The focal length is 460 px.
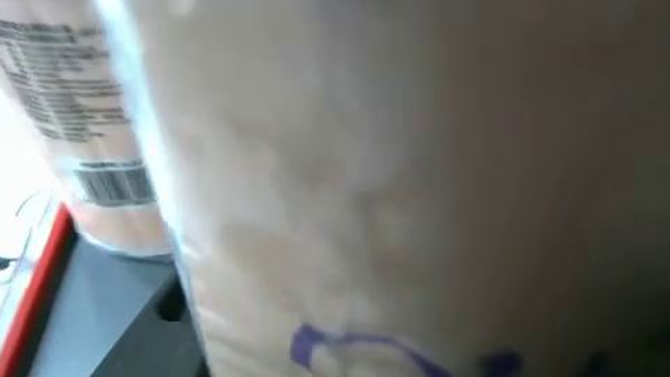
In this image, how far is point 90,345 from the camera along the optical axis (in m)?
0.17

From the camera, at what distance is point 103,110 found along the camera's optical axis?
0.510 ft

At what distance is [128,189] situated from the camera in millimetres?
181

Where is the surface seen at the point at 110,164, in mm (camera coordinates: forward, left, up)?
(172, 82, 9)

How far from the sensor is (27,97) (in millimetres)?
151

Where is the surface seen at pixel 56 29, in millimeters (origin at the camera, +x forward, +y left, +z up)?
(134, 78, 45)

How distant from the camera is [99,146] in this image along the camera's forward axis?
0.17 m

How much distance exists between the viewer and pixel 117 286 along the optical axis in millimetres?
193

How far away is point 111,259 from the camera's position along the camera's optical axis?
203 mm

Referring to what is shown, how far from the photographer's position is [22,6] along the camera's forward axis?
129 millimetres

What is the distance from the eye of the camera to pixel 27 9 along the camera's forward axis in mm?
129

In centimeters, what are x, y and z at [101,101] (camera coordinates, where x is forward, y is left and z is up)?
(15.3, 7.5, 2.8)
